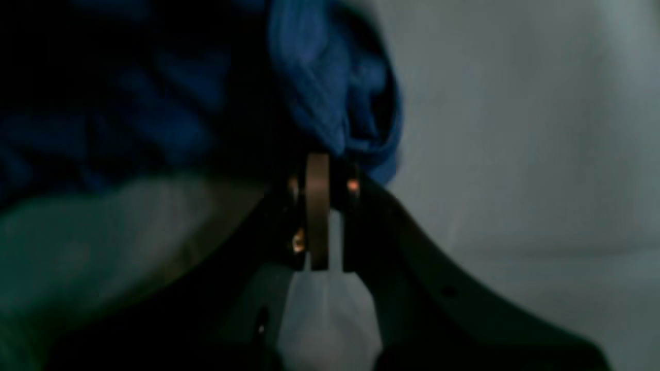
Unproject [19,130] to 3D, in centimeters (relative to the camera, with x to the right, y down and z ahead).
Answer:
(-17.0, -3.1, 15.1)

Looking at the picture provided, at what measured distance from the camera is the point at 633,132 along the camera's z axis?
0.545 feet

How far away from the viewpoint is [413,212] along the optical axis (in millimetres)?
164

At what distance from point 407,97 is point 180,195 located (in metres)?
0.14

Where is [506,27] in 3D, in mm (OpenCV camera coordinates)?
(108, -97, 172)

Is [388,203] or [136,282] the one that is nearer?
[388,203]

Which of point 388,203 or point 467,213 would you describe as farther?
point 467,213

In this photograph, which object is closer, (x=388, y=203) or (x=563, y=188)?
(x=388, y=203)

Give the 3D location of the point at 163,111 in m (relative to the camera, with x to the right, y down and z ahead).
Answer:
(-0.090, -0.040, 0.151)

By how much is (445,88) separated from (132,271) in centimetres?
21.4

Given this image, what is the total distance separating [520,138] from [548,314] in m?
0.10

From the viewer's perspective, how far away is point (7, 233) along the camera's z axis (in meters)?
0.16

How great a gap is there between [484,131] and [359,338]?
141 millimetres

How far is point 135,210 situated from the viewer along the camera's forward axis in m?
0.16

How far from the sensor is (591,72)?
0.554ft

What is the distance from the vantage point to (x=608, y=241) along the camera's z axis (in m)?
0.16

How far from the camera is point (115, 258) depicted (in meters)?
0.16

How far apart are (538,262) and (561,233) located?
0.071 ft

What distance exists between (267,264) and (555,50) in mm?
209

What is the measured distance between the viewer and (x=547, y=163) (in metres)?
0.17

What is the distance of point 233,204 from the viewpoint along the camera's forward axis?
0.16 metres
